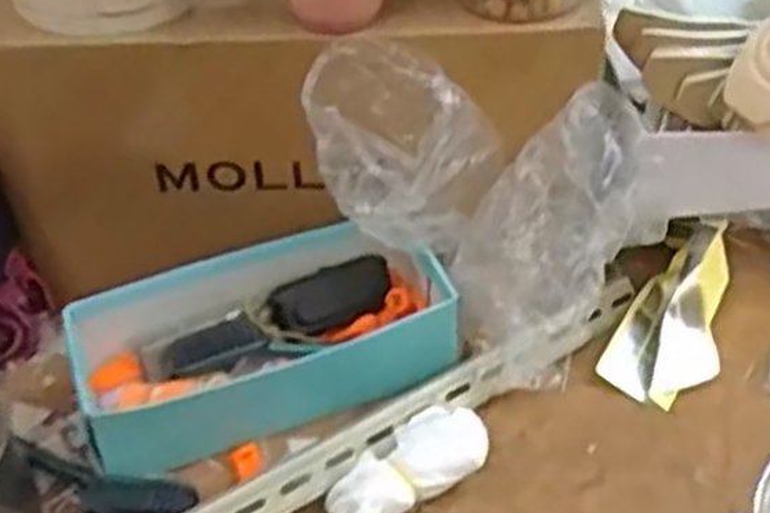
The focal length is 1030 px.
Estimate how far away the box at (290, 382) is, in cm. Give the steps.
Edges: (78, 400), (451, 282)
Actual size ≈ 33.0 cm
Apparent size = sqrt((451 - 78)^2 + (400 - 282)^2) = 391 px
Distance = focal length * actual size / apparent size = 1030 * 33.0 / 391 = 86.9 cm
